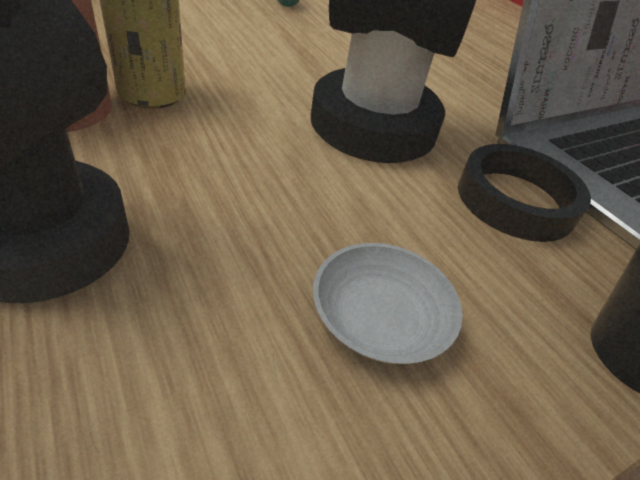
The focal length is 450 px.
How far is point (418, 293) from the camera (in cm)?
27.9
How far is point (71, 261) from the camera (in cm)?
23.6
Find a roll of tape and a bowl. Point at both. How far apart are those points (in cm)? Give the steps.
Roll of tape: at (513, 211), depth: about 32.9 cm
Bowl: at (387, 303), depth: about 27.3 cm
Offset in the image plane: about 11.7 cm
Depth offset = 32.9 - 27.3 = 5.6 cm
Total distance = sqrt(offset in the image plane^2 + depth offset^2) = sqrt(11.7^2 + 5.6^2) = 13.0 cm
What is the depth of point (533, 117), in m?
0.440
